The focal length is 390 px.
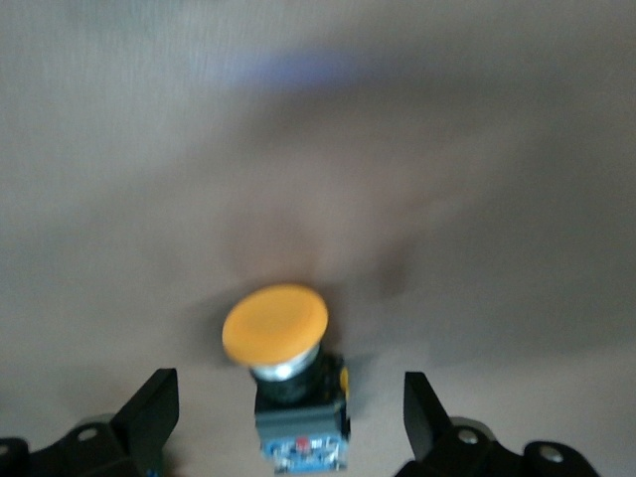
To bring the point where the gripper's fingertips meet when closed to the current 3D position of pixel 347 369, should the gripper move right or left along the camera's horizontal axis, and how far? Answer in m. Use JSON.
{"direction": "right", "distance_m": 0.023}

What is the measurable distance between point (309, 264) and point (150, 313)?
0.235ft

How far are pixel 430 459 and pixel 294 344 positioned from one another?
0.051m

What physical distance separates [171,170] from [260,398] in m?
0.089

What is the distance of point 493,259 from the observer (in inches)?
5.73

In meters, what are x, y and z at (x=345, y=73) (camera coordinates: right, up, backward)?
(0.008, 0.052, -0.120)

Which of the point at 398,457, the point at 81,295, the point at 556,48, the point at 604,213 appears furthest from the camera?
the point at 398,457

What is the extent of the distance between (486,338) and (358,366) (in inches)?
2.19

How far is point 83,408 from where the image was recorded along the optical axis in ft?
0.614

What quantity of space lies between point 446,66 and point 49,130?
134 mm

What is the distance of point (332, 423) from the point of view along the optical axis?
13.7 cm

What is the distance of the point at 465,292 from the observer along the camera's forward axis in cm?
15.2

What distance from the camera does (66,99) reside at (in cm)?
12.6

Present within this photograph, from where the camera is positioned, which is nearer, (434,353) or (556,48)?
(556,48)

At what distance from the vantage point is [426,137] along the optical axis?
5.03 inches

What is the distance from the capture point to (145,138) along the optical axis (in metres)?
0.131

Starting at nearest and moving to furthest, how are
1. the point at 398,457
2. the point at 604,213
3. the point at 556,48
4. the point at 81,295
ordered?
1. the point at 556,48
2. the point at 604,213
3. the point at 81,295
4. the point at 398,457

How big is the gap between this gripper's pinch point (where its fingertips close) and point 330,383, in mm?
25

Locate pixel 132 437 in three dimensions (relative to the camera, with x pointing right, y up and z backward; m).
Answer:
(-0.056, -0.059, -0.114)

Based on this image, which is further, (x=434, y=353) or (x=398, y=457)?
(x=398, y=457)

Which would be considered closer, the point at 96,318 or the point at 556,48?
the point at 556,48

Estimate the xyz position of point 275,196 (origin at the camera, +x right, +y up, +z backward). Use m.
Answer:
(-0.016, 0.016, -0.138)

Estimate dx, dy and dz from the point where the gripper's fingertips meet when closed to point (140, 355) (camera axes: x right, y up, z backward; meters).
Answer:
(-0.070, 0.008, -0.007)

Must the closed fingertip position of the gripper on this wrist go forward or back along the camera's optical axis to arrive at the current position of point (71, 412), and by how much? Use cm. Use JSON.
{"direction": "forward", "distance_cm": 2.5}

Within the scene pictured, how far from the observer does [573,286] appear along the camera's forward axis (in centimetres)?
14.9

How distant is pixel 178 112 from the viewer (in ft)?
0.416

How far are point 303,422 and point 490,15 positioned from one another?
14.6 cm
